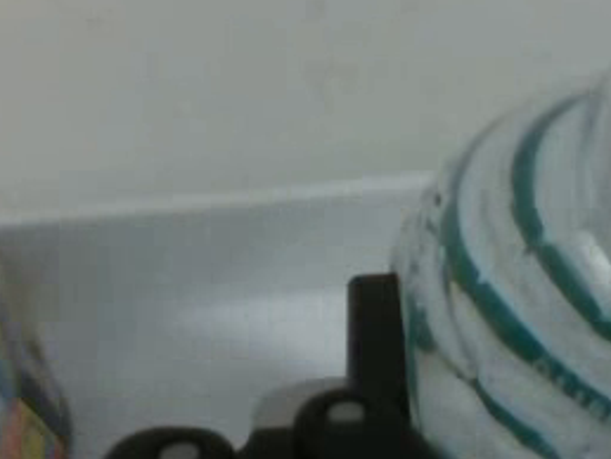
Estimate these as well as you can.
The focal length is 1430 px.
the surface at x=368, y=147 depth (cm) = 39.2
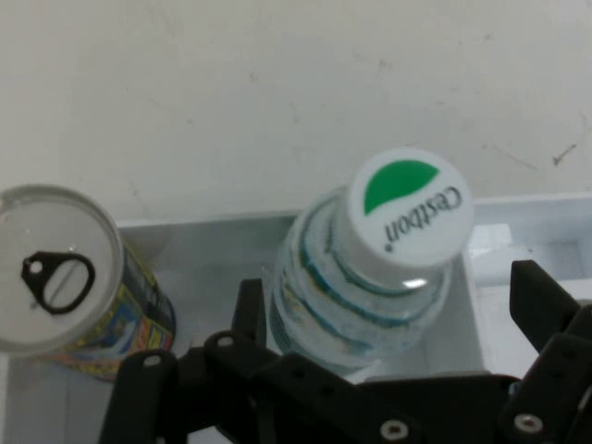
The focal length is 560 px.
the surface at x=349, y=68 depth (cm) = 34.3
